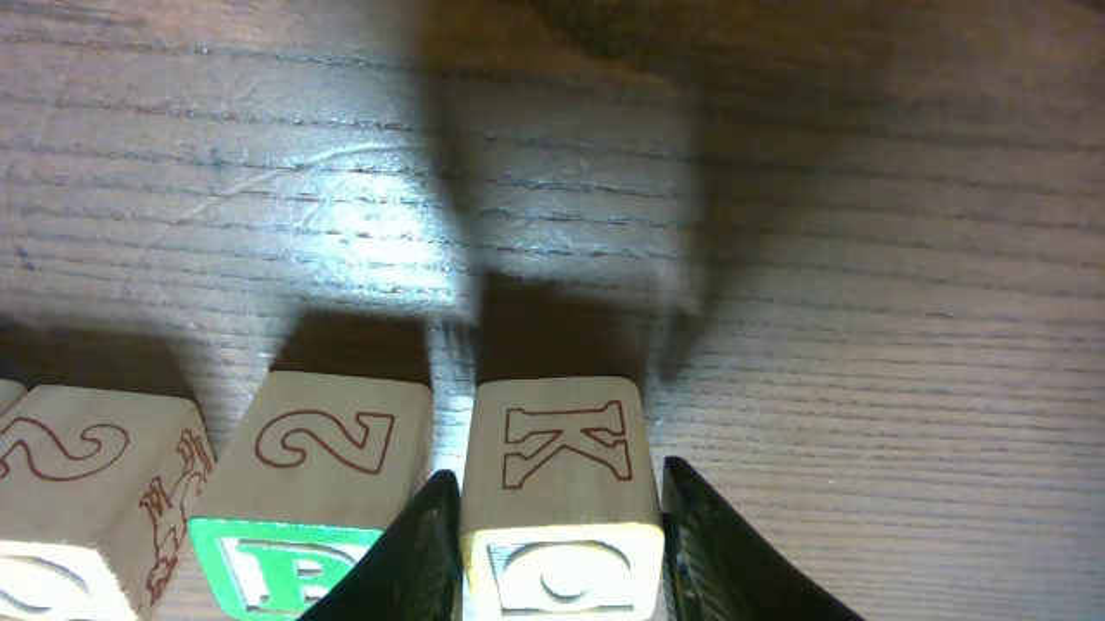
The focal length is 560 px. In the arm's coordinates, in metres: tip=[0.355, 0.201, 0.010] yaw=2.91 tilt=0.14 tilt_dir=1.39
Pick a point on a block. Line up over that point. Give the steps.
Block: at (561, 533)
Where the gripper would land: (545, 513)
Error right in the image ≈ 0.002 m
Error up in the image ≈ 0.010 m (measured in the arm's xy plane; from this camera angle, the point appears below the landing spot)
Image right, in the arm's axes = (cos(yaw), sin(yaw)) = (cos(2.91), sin(2.91)) = (-0.973, 0.230)
Image up, in the arm's axes = (-sin(yaw), cos(yaw)) = (-0.230, -0.973)
Move = error right × image right + error up × image up = 0.002 × (-0.973, 0.230) + 0.010 × (-0.230, -0.973) = (-0.004, -0.009) m
New position = tip + move = (0.355, 0.201) + (-0.004, -0.009) = (0.351, 0.192) m
Length of the move = √((-0.004)² + (-0.009)²) = 0.010 m
Already lined up (within 0.02 m)? 0.010 < 0.02, so yes
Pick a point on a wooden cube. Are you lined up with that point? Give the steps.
Wooden cube: at (323, 463)
Where the gripper would land: (545, 513)
Error right in the image ≈ -0.036 m
Error up in the image ≈ 0.011 m
Image right, in the arm's axes = (cos(yaw), sin(yaw)) = (cos(2.91), sin(2.91)) = (-0.973, 0.230)
Image up, in the arm's axes = (-sin(yaw), cos(yaw)) = (-0.230, -0.973)
Move = error right × image right + error up × image up = -0.036 × (-0.973, 0.230) + 0.011 × (-0.230, -0.973) = (0.032, -0.019) m
New position = tip + move = (0.355, 0.201) + (0.032, -0.019) = (0.387, 0.182) m
Length of the move = √(0.032² + (-0.019)²) = 0.037 m
Lined up (within 0.02 m)? 0.037 ≥ 0.02, so no
